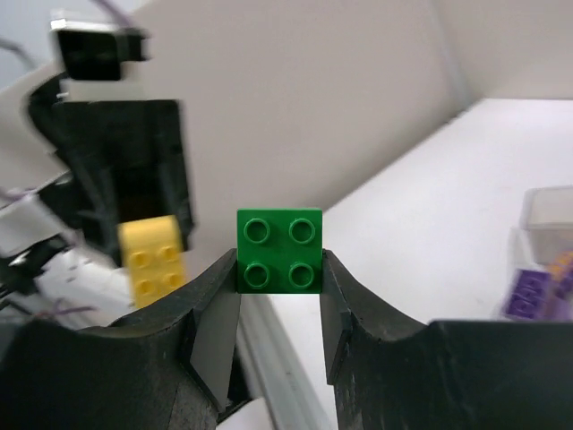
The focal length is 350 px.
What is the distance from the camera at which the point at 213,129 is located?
0.760 m

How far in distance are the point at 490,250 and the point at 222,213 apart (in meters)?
0.553

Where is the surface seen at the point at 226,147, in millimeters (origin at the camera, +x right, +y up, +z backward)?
(-152, 144, -779)

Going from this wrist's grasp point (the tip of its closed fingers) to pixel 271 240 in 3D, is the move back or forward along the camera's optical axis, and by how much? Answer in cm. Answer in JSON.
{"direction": "back", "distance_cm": 1.9}

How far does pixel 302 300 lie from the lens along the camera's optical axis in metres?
0.618

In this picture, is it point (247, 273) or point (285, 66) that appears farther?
point (285, 66)

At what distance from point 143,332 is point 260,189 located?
770 mm

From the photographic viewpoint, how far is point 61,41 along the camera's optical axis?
0.759ft

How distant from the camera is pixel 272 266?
13.0 cm

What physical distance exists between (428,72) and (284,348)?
2.418 feet

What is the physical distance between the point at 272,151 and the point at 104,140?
0.581 meters

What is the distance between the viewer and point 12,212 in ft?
1.391

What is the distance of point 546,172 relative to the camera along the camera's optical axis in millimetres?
556

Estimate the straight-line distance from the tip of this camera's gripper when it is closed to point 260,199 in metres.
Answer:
0.692

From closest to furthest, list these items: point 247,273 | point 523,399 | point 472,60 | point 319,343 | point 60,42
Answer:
point 523,399
point 247,273
point 60,42
point 319,343
point 472,60

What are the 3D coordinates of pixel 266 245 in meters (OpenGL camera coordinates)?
(-0.010, -0.012, -0.130)

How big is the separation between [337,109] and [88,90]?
2.138ft

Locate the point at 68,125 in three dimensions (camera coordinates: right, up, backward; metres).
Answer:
(-0.150, 0.057, -0.230)

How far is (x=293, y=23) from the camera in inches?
29.46

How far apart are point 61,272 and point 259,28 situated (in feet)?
1.924

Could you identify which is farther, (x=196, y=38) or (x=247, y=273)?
(x=196, y=38)

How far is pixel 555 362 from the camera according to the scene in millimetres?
31

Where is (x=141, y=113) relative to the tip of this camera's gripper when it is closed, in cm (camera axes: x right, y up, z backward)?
(-10.8, 9.3, -11.0)

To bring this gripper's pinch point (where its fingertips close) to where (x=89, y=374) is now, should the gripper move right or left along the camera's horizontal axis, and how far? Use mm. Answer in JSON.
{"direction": "left", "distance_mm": 20}

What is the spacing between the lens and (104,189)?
221mm

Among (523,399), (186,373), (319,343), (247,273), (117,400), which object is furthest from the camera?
(319,343)
